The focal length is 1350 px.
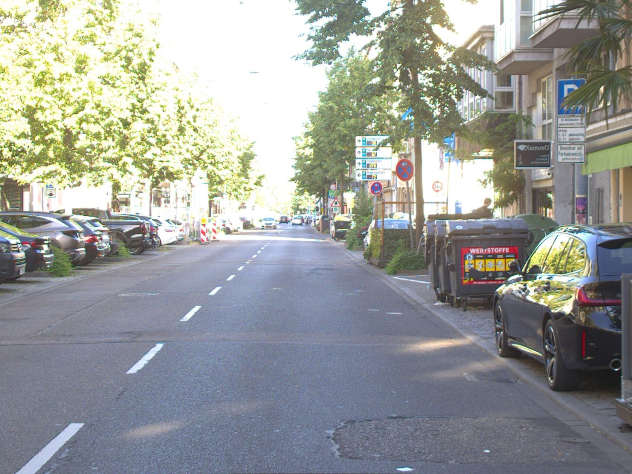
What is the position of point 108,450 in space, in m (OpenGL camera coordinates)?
(-1.37, -1.40, -8.94)

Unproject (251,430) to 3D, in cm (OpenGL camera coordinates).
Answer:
(-47, -139, -977)

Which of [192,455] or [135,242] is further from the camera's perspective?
[135,242]

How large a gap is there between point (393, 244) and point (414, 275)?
4.87m

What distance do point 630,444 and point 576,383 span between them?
7.69 ft

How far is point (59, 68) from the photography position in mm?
44335

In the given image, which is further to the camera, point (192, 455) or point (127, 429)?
point (127, 429)

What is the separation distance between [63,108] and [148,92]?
2.98 metres

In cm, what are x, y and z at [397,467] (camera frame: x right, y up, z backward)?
(52, -144, -853)

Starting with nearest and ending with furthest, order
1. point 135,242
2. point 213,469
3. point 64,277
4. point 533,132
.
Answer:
point 213,469, point 64,277, point 533,132, point 135,242

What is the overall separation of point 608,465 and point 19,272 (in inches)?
785

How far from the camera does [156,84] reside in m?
47.0

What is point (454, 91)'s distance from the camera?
1334 inches

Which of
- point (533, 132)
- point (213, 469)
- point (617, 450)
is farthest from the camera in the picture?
point (533, 132)

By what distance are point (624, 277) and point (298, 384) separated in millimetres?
3200

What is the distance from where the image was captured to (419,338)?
17514mm

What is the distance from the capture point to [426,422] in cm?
1044

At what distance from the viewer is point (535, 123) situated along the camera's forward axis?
42.2m

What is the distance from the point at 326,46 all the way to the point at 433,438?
26844 mm

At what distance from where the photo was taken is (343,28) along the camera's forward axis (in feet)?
118

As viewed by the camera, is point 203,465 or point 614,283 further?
point 614,283

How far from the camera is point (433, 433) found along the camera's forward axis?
975 cm

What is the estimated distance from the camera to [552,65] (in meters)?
38.9
